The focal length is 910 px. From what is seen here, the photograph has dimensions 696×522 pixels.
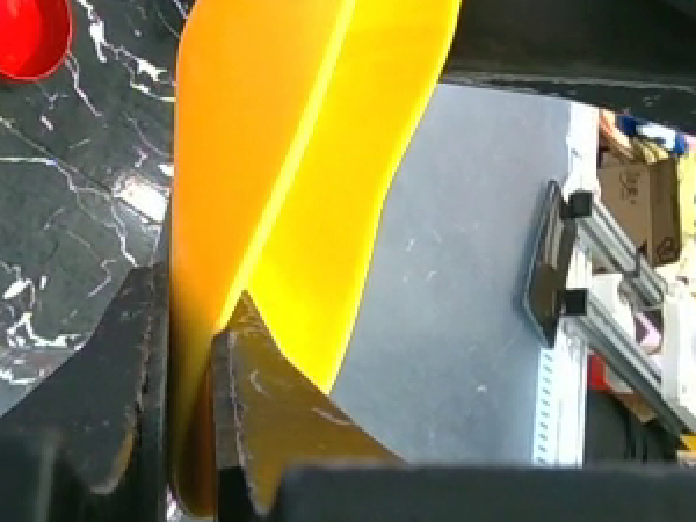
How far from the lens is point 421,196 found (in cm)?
73.4

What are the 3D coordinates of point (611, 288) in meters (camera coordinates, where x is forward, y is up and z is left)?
(1.066, -0.028, -0.288)

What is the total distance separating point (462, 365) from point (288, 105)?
0.663 m

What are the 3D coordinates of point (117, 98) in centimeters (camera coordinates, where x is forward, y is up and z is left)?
(46.3, 8.6, 12.2)

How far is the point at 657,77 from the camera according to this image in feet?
0.677

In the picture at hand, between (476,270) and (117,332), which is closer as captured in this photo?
(117,332)

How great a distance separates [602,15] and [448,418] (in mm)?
556

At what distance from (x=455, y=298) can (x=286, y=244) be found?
610mm

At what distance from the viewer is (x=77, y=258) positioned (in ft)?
1.423

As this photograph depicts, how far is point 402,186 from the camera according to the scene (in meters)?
0.709

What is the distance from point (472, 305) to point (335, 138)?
0.629m

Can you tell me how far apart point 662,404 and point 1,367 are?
0.973m

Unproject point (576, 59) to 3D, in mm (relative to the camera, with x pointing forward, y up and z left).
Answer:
(207, 45, -50)

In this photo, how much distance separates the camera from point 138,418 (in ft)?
0.270

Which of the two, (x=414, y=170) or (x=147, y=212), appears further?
(x=414, y=170)

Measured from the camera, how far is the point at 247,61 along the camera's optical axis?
131 millimetres

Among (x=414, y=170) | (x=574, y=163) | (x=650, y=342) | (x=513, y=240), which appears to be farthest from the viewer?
(x=650, y=342)

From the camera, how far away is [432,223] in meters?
0.745

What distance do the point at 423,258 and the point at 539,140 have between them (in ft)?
0.958

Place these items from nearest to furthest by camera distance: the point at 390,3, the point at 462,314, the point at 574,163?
1. the point at 390,3
2. the point at 462,314
3. the point at 574,163

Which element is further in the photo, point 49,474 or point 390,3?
point 390,3

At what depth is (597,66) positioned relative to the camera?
206 mm

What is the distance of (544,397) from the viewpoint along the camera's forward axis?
90.2cm
